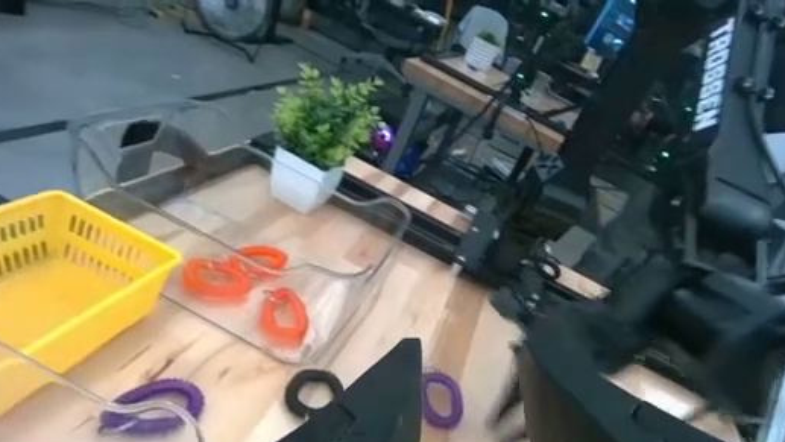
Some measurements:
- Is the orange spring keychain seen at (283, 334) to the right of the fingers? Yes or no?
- no
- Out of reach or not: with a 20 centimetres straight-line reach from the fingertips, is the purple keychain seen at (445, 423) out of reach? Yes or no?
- yes
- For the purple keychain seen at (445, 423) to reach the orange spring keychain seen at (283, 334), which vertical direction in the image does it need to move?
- up
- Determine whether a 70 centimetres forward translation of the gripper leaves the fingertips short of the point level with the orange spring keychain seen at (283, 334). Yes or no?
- no
